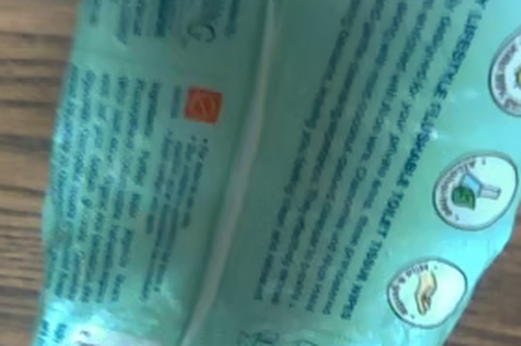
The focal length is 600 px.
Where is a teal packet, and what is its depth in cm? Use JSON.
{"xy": [321, 50], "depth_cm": 8.5}
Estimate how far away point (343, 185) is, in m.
0.092
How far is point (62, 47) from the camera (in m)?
0.116
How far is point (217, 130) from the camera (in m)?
0.093
